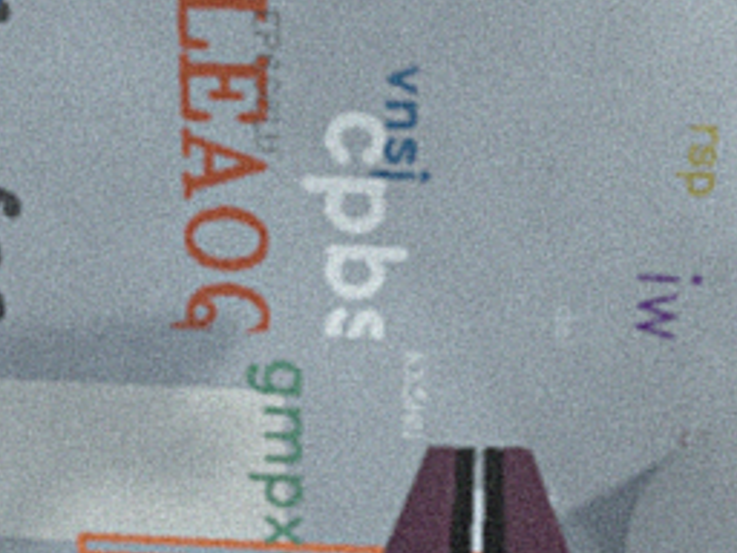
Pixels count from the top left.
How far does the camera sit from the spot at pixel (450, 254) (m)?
0.230 m
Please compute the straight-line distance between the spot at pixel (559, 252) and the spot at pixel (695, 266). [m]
0.033 m
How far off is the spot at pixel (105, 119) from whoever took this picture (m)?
0.232 m
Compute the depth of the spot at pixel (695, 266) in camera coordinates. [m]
0.222 m
